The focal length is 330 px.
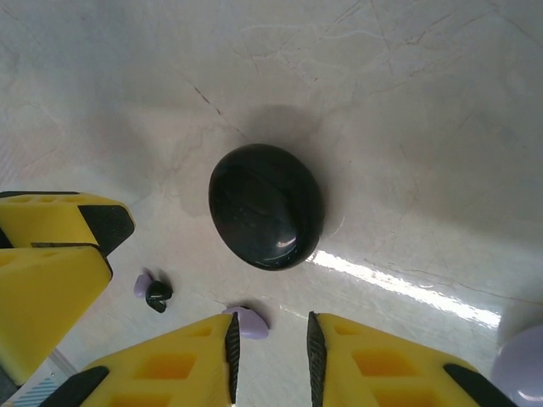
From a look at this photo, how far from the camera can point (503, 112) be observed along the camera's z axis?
0.081 metres

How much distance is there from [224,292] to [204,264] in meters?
0.019

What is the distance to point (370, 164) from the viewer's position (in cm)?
10.7

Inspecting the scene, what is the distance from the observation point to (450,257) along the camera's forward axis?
10.2cm

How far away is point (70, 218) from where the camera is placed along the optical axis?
6.05 inches

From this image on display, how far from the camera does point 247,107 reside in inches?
5.07

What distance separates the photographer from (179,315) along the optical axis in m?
0.232

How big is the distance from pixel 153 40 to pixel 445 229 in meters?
0.140

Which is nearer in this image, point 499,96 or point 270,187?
point 499,96

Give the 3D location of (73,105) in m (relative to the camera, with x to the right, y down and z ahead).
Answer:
(-0.126, -0.064, 0.215)

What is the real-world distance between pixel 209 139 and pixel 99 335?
33.2 cm

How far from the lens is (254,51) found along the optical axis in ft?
0.386

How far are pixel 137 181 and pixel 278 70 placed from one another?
123 millimetres

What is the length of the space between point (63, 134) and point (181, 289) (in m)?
0.143

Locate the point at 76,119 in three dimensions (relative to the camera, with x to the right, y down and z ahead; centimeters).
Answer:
(-12.6, -5.6, 21.8)

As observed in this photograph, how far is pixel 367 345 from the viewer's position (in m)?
0.070

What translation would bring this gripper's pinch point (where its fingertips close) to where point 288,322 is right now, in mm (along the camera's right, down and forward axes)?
(9, 22, 69)

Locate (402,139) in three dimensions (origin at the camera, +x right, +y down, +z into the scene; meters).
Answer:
(0.040, -0.019, 0.098)

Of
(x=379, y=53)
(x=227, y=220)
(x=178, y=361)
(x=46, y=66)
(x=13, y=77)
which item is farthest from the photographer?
(x=13, y=77)

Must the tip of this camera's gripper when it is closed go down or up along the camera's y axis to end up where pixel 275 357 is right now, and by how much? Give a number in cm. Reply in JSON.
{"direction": "down", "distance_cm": 4.8}

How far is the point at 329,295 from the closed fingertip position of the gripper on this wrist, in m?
0.052

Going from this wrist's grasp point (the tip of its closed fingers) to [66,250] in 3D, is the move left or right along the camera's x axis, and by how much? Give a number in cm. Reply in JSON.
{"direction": "left", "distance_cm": 7.0}

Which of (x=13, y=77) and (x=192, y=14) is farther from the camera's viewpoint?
(x=13, y=77)

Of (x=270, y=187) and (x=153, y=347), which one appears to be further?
(x=270, y=187)

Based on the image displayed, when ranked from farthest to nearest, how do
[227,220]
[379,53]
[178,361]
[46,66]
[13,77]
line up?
1. [13,77]
2. [46,66]
3. [227,220]
4. [379,53]
5. [178,361]

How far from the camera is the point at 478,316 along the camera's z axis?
10.4 cm

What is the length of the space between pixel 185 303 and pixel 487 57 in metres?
0.203
